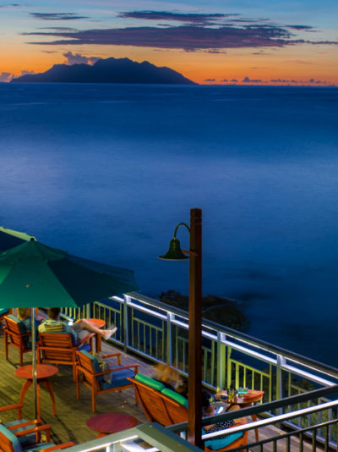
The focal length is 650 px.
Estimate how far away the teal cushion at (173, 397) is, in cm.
634.8
